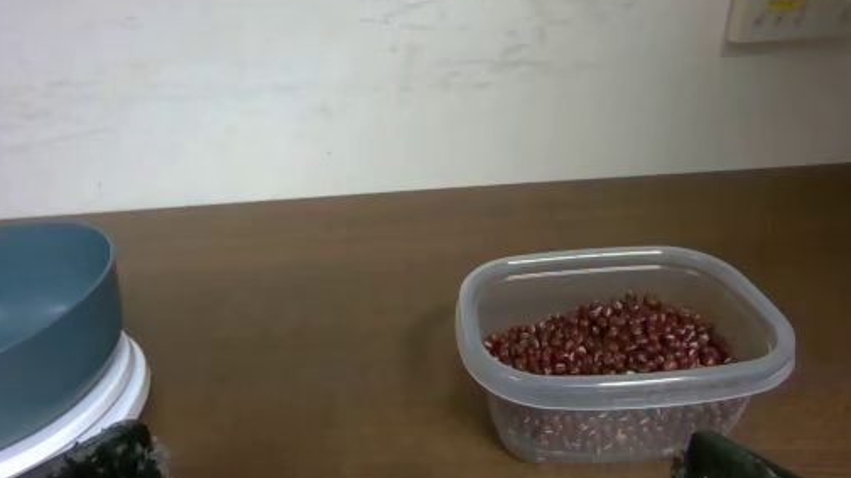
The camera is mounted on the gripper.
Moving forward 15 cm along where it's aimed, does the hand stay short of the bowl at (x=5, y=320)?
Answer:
Yep.
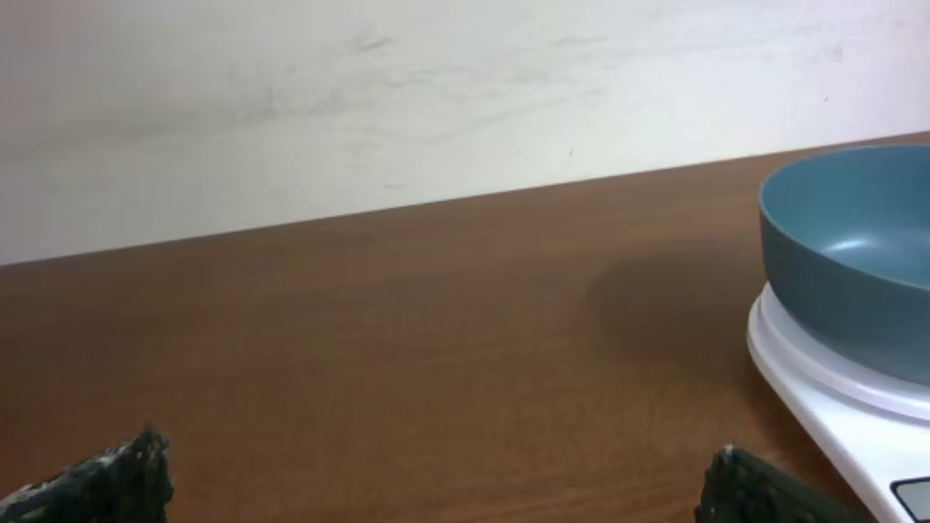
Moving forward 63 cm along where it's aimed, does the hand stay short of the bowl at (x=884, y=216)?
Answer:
Nope.
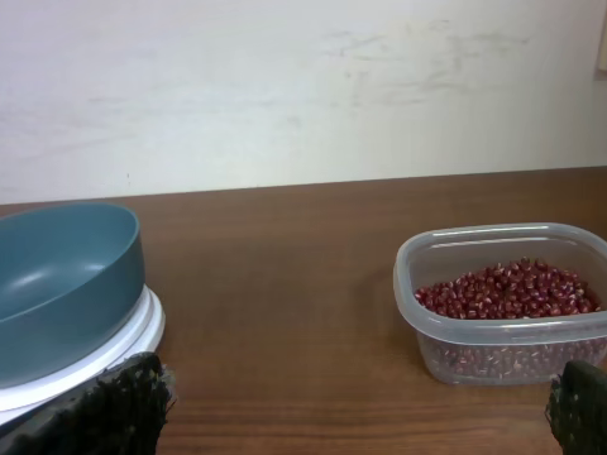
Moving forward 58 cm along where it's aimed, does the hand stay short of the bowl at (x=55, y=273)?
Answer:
Nope.
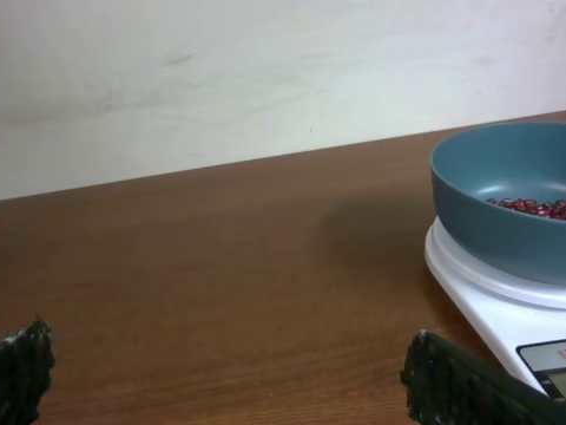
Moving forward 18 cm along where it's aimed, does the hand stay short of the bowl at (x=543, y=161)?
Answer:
Yep.
